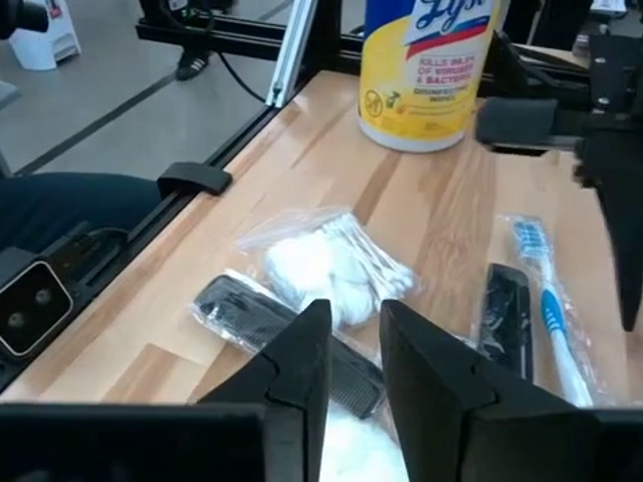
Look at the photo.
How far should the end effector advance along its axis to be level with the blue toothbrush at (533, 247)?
Close to 18.8 centimetres.
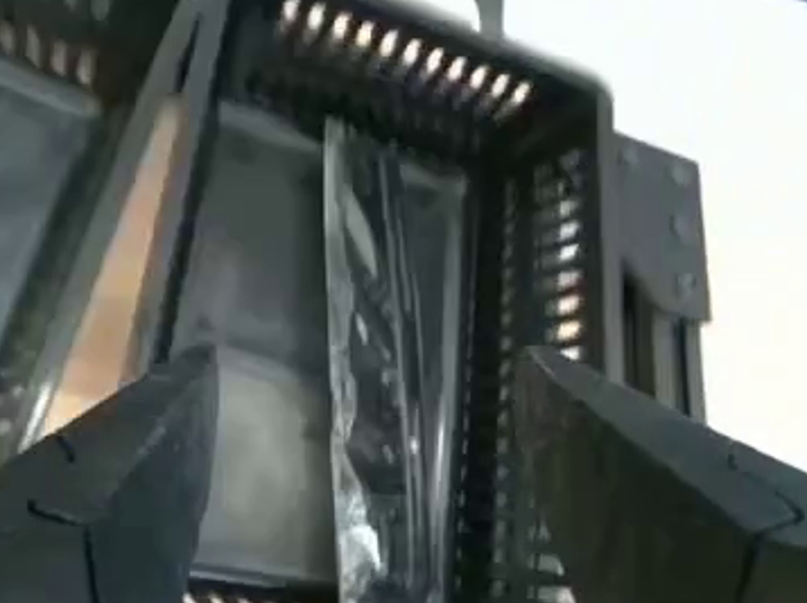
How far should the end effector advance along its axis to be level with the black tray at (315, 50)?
Close to 10.9 centimetres.
